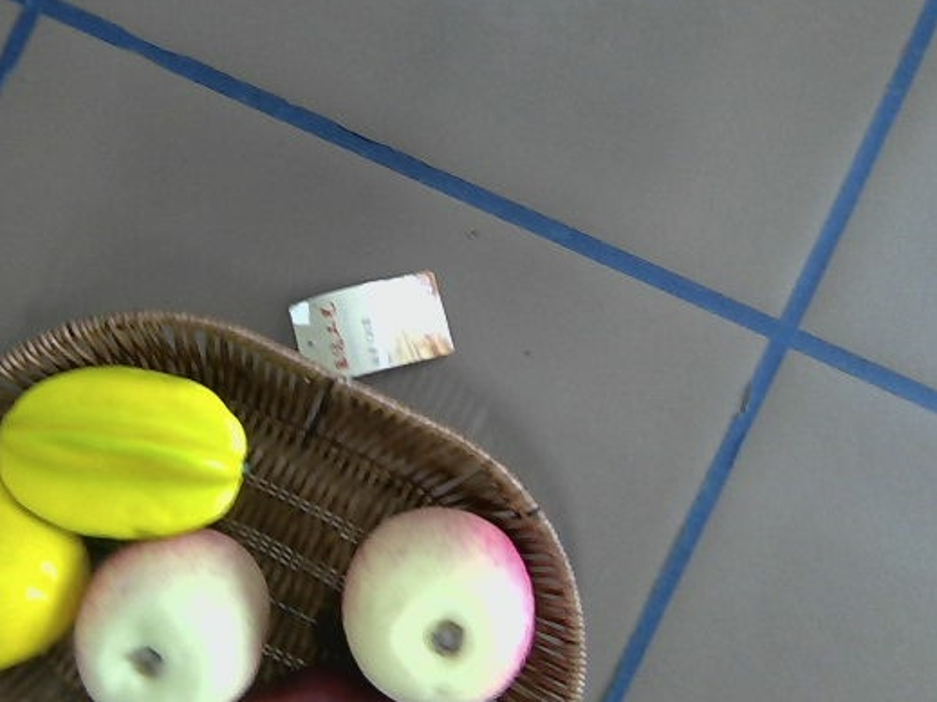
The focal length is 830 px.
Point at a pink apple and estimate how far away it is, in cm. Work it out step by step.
Position in the image: (437, 589)
Opposite edges: (343, 609), (533, 609)
Span in pixels = 533 - 343 = 190 px
True span ≈ 7.7 cm
Distance = focal length × true span / span in pixels = 830 × 7.7 / 190 = 33.6 cm
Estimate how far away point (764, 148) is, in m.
0.405
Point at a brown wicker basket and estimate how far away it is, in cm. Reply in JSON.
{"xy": [342, 457], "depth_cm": 39.6}
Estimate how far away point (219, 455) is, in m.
0.351
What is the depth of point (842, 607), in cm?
40.7
